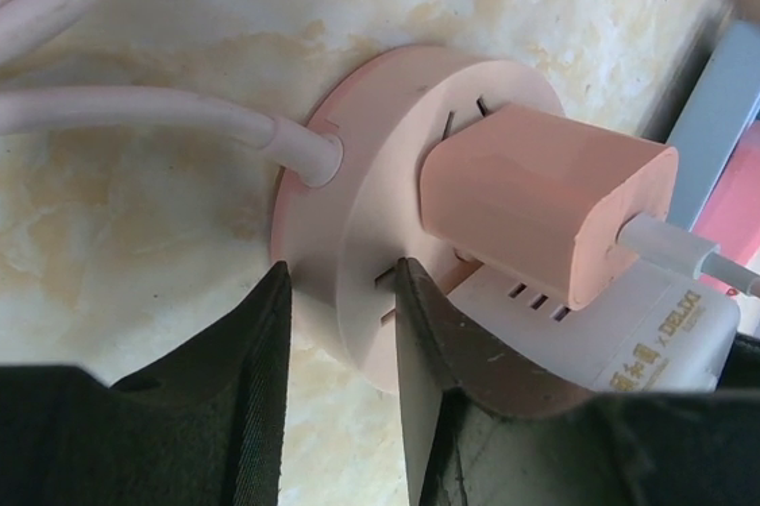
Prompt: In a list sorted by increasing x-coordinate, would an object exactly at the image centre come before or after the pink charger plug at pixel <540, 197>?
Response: before

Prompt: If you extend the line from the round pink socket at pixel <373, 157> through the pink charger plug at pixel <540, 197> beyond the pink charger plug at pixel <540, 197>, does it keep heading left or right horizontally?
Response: right

